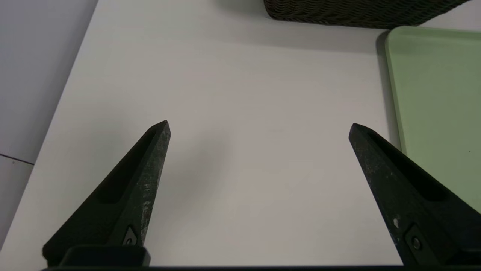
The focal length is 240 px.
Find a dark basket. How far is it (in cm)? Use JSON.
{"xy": [386, 14], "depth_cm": 32.5}
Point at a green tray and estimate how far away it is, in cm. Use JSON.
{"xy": [433, 55], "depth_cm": 34.2}
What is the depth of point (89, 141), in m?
0.285
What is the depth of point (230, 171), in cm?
27.7
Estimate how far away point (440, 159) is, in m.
0.286
